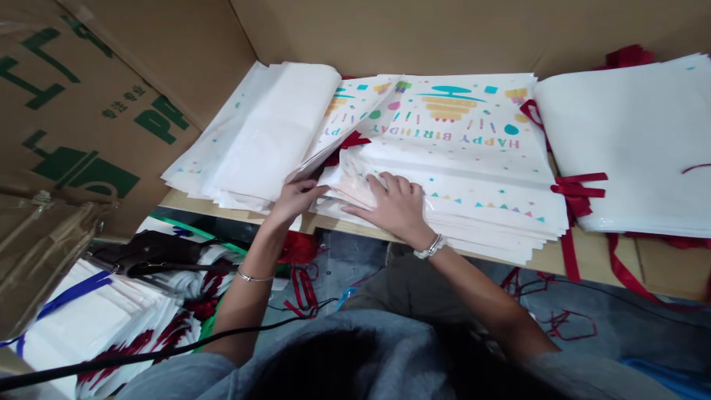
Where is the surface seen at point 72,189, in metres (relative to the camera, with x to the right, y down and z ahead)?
(-0.456, -0.022, 0.367)

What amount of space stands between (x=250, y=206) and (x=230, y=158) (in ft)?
0.492

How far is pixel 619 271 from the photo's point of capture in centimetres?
42.7

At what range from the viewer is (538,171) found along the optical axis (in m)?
0.480

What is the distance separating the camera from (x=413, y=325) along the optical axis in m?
0.458

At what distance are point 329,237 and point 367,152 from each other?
2.735ft

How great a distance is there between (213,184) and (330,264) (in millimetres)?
857

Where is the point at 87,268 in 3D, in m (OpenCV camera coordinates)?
(-0.716, 0.243, 0.621)

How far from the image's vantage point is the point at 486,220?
435 mm

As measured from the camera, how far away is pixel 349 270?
3.734 ft

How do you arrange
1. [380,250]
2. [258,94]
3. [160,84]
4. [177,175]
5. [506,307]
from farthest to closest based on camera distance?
[380,250] → [258,94] → [177,175] → [160,84] → [506,307]

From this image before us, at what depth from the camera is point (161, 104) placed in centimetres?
45.2

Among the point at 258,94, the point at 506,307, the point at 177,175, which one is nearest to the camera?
the point at 506,307

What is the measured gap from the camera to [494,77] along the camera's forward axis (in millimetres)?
610

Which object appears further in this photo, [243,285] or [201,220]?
[201,220]

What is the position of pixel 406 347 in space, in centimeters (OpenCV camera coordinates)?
(5.4, 21.2, 28.0)

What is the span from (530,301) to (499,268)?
212 millimetres

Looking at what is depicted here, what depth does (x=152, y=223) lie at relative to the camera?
813 mm

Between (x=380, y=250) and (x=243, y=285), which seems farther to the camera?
(x=380, y=250)

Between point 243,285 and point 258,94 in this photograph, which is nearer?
point 243,285

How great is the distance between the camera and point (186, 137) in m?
0.534

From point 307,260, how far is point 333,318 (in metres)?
0.670

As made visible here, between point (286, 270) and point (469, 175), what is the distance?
970 mm
